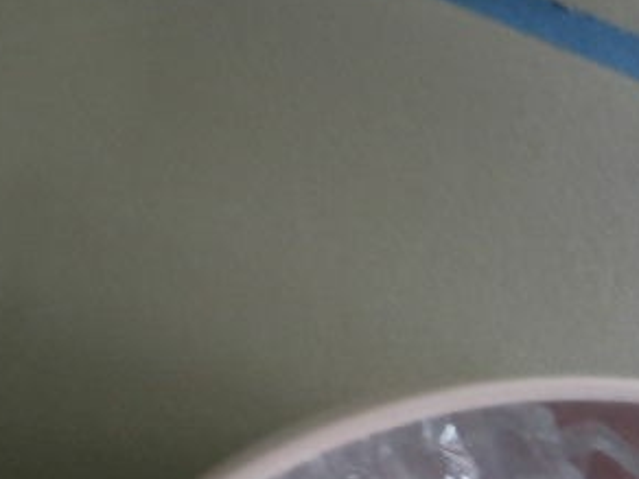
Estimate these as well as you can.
Measured from the camera, the spot at 283,278 is 0.245 m away.
Between the spot at 228,289 and the spot at 401,466, the one closer to the camera is the spot at 401,466.
From the lens, the spot at 239,130 is about 0.242 m away.
Measured in 3D, the distance from the spot at 228,289 to the spot at 449,53 is 0.078 m.
